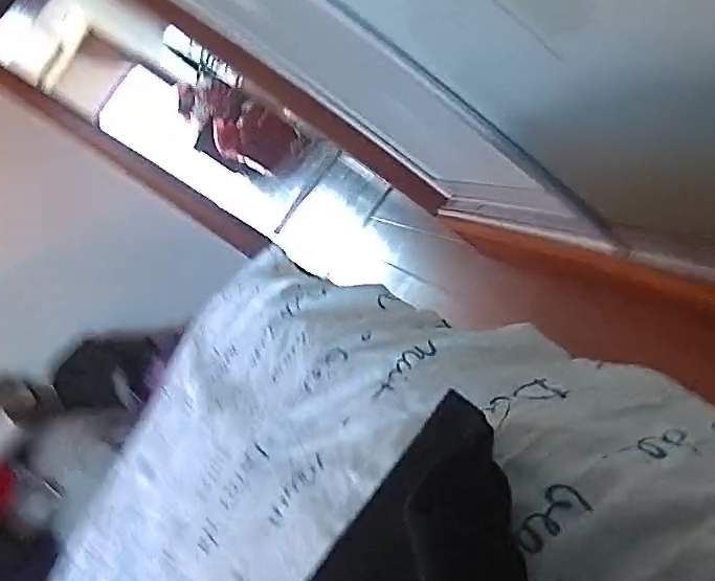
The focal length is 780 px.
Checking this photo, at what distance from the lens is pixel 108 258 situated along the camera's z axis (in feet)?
8.538

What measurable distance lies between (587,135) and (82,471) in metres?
1.881

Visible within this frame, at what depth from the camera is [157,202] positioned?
2622mm

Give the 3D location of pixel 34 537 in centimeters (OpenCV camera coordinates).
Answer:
(-96.4, 66.8, 207.7)

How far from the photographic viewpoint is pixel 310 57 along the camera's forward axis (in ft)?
4.214

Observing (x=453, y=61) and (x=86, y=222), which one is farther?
(x=86, y=222)

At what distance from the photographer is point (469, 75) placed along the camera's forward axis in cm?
80.0

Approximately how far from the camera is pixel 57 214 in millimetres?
2550

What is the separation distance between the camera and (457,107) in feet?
3.092

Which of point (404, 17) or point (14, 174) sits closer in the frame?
point (404, 17)

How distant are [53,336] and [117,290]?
0.274 m

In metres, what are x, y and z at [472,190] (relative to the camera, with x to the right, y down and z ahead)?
(0.191, -0.173, 1.326)

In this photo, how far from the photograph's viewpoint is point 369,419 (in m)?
0.268

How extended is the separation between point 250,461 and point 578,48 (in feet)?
1.287

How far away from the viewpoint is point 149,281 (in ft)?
8.663

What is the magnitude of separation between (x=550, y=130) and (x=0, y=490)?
1.995 metres

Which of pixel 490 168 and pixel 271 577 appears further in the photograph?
pixel 490 168

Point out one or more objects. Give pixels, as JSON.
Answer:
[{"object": "black pants", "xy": [393, 544]}]
